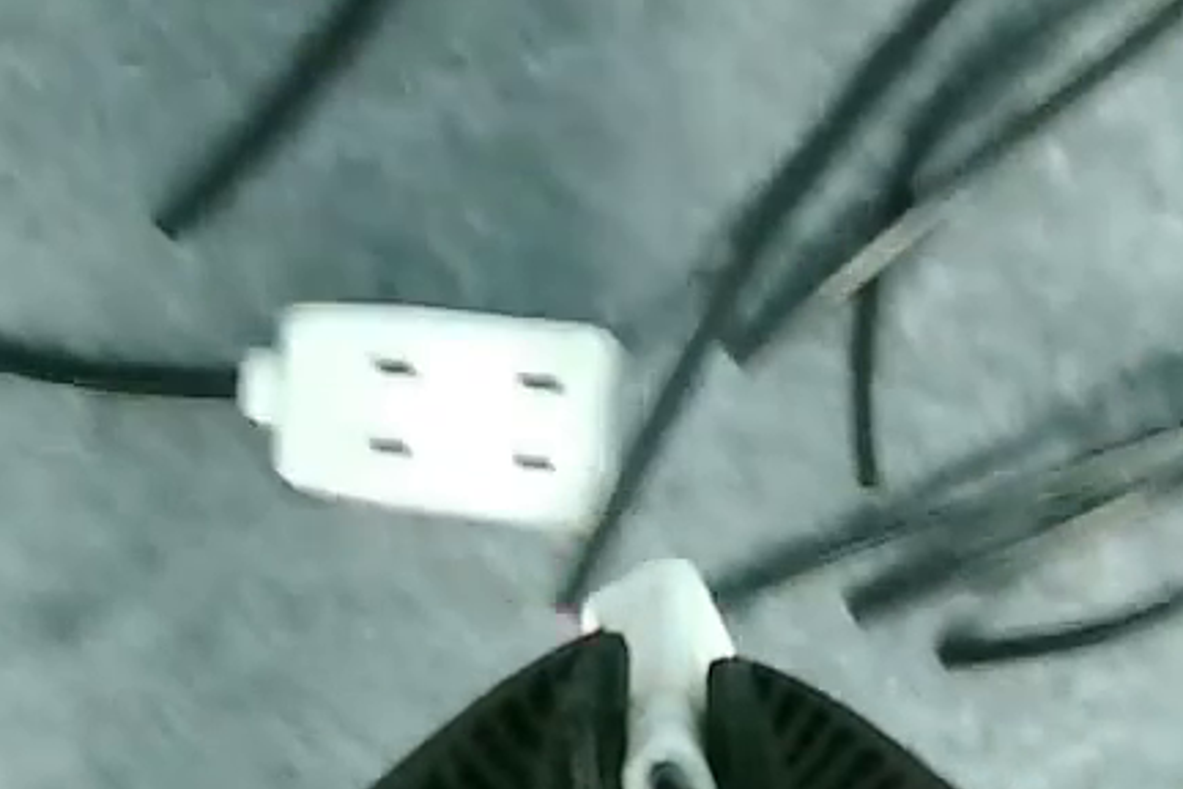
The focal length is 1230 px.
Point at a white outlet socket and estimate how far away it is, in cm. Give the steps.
Position in the image: (431, 406)
Endpoints: (237, 386), (620, 434)
Apparent size = sqrt((620 - 237)^2 + (434 - 386)^2) = 386 px
Actual size ≈ 6.2 cm
Depth = focal length * actual size / apparent size = 1230 * 6.2 / 386 = 19.8 cm
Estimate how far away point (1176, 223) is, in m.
0.204
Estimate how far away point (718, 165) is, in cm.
20.1
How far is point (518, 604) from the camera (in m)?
0.208
